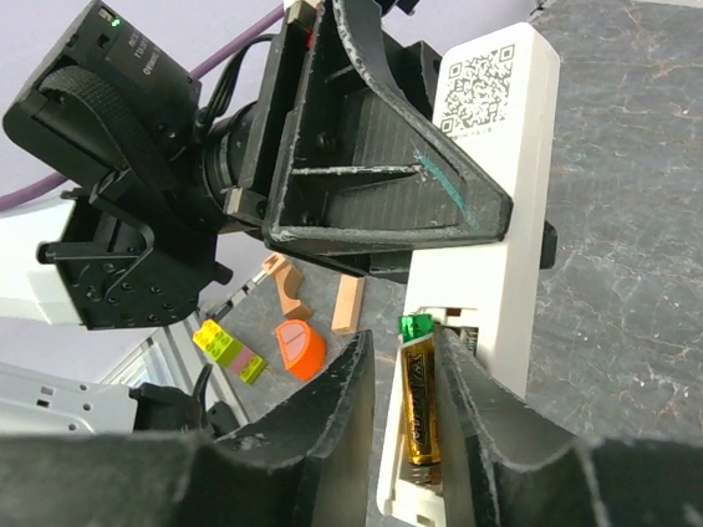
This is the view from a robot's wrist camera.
Prompt: What distance is the surface at (x=456, y=252) from the camera at? Answer in cm. Format: JSON
Response: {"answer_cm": 15.4}

Prompt: Which has the larger distance to the camera, the surface at (x=536, y=440) or the surface at (x=289, y=107)? Format: JSON
Response: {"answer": "surface at (x=289, y=107)"}

Prompt: What's the as-the-crow-flies distance from the surface at (x=149, y=108) to the surface at (x=456, y=252)? Answer in cm. Format: JSON
Response: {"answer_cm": 16.2}

Prompt: How far apart, point to point, are the surface at (x=617, y=526) and the surface at (x=536, y=440)? Answer in cm. Format: JSON
Response: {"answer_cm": 4.5}

Prompt: Distance, the surface at (x=378, y=164) to the surface at (x=187, y=197)? Answer in cm. Format: JSON
Response: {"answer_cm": 13.1}

